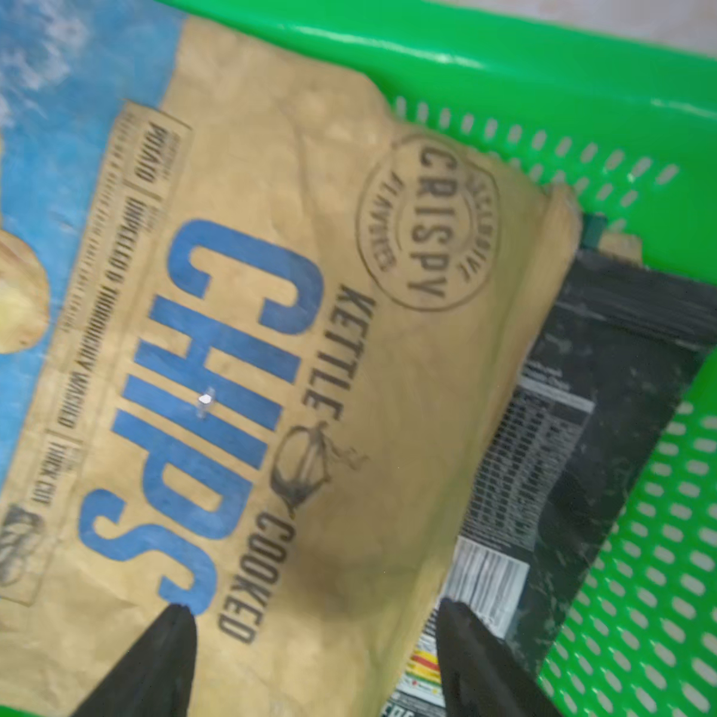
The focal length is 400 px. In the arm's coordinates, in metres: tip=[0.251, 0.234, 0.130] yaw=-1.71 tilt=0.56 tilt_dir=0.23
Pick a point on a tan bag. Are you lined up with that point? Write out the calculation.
Tan bag: at (303, 300)
Going straight down, the gripper lands at: (334, 577)
Error right in the image ≈ -0.007 m
Error up in the image ≈ 0.073 m
Image right, in the arm's axes = (cos(yaw), sin(yaw)) = (cos(-1.71), sin(-1.71)) = (-0.139, -0.990)
Image up, in the arm's axes = (-sin(yaw), cos(yaw)) = (0.990, -0.139)
Move = error right × image right + error up × image up = -0.007 × (-0.139, -0.990) + 0.073 × (0.990, -0.139) = (0.073, -0.003) m
Target = tip + move = (0.251, 0.234) + (0.073, -0.003) = (0.324, 0.231) m
Length of the move = √(0.073² + (-0.003)²) = 0.073 m
Lined up (within 0.02 m)? 0.073 ≥ 0.02, so no
